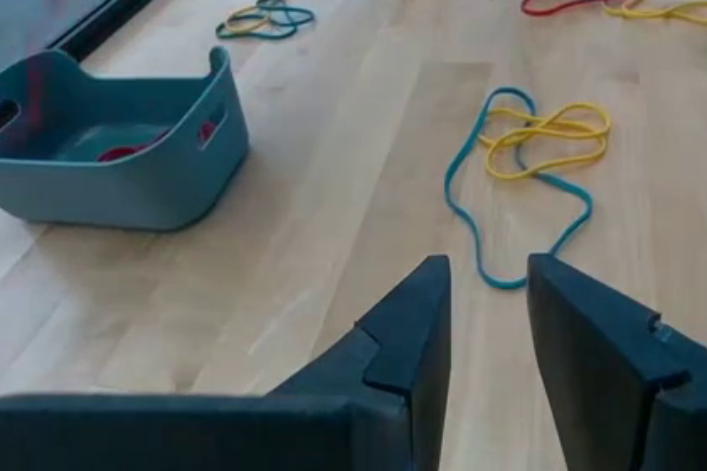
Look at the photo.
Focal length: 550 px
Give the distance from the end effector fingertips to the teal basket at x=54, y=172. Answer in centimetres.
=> 24.1 cm.
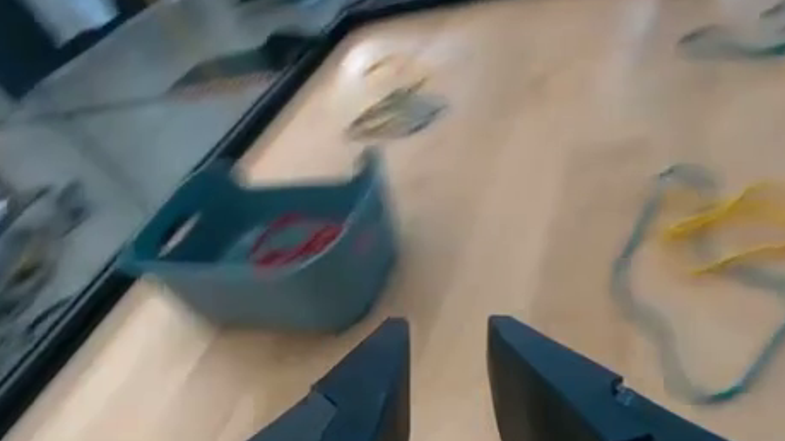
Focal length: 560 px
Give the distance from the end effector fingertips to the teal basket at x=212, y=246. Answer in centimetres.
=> 31.0 cm.
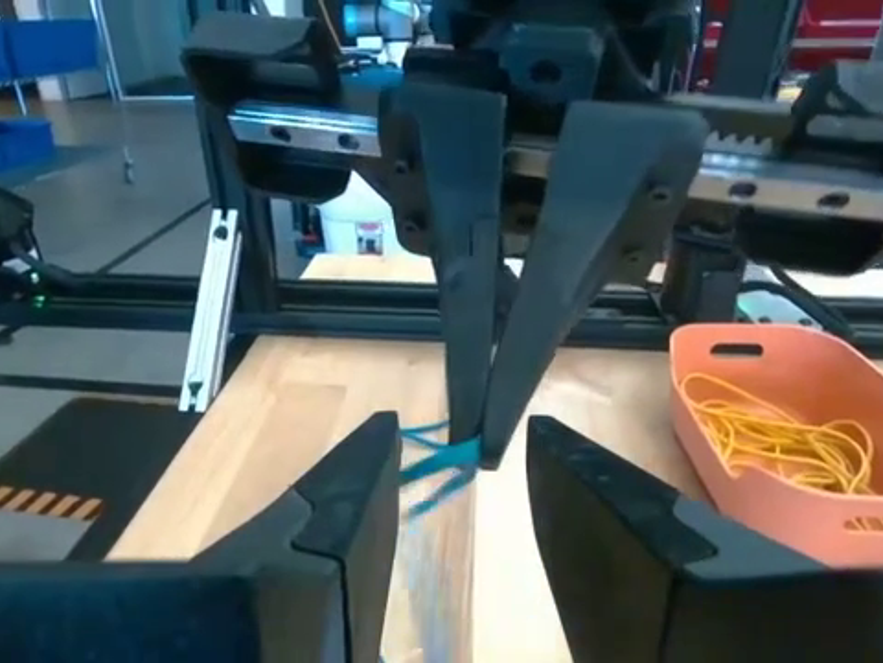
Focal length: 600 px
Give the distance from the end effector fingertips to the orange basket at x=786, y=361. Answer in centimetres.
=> 34.9 cm.
